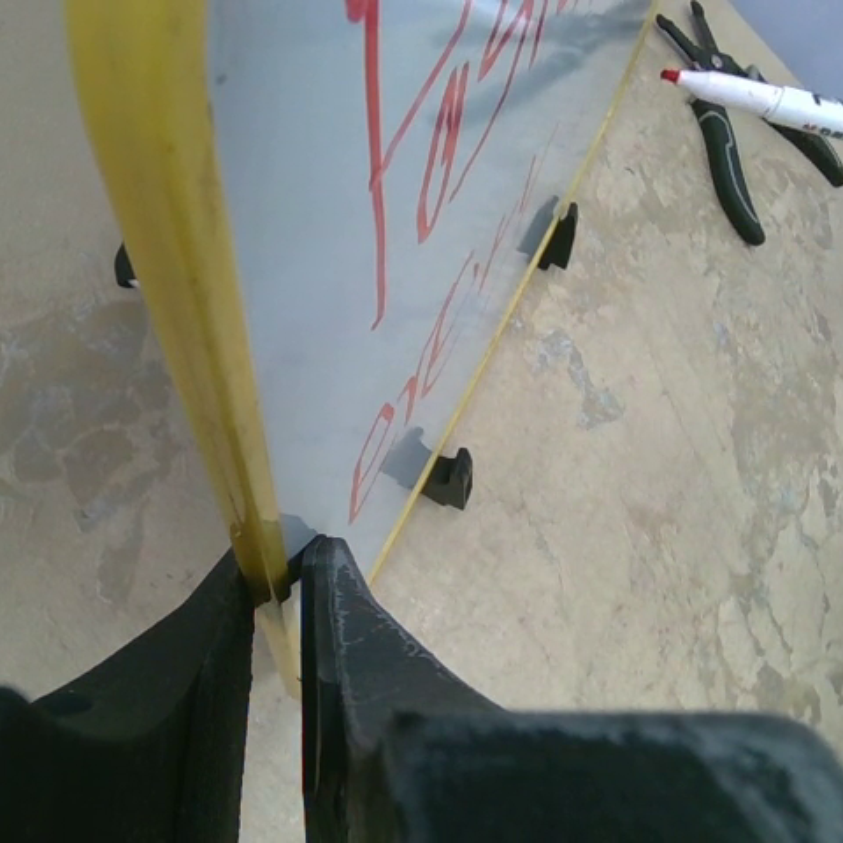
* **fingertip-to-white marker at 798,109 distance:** 0.199 m
